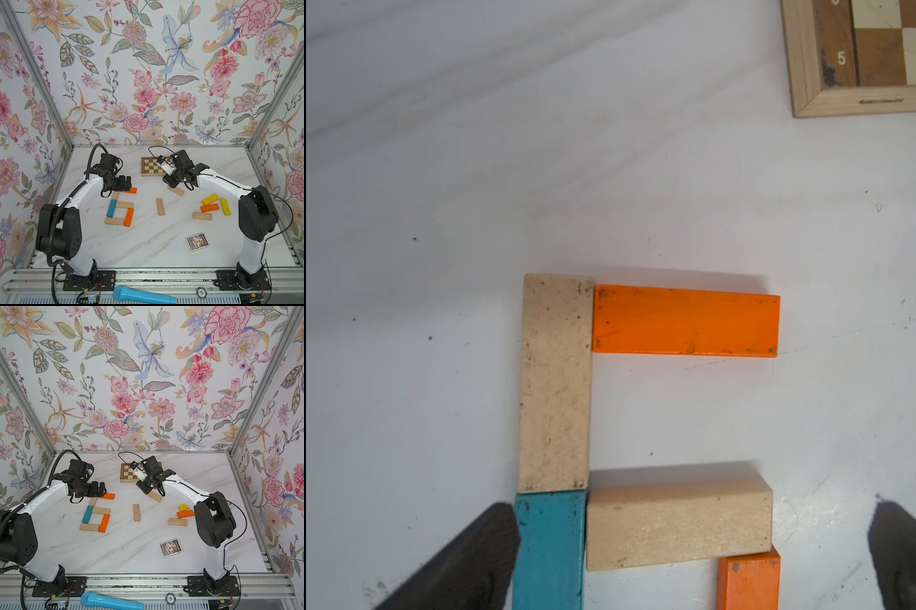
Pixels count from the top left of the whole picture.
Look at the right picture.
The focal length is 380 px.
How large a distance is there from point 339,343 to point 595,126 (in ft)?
0.466

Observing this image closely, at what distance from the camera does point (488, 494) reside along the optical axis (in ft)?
0.627

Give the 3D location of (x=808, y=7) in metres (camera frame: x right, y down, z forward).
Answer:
(0.091, -0.129, 0.162)

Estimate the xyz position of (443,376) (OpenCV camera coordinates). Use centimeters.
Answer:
(-7.1, 3.0, 19.1)

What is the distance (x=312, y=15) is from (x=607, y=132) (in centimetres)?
12.4

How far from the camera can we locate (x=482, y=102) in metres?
0.190

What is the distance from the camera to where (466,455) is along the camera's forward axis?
7.52 inches

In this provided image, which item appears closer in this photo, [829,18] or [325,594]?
[829,18]

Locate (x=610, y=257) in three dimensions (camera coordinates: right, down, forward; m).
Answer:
(0.002, -0.022, 0.189)

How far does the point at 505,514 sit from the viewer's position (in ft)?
0.323

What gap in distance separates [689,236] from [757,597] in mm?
171

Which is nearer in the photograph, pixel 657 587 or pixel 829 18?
pixel 829 18

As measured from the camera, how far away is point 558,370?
0.176m

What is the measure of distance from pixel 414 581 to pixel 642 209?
15.2 centimetres

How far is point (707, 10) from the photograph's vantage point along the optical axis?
0.188 meters

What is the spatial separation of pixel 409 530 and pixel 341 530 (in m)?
0.026

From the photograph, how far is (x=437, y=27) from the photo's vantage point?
190 mm

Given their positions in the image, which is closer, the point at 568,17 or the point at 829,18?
the point at 829,18

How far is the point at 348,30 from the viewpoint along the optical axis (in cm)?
19.0

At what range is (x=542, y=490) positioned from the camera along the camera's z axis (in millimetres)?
176

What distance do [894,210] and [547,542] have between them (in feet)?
0.772
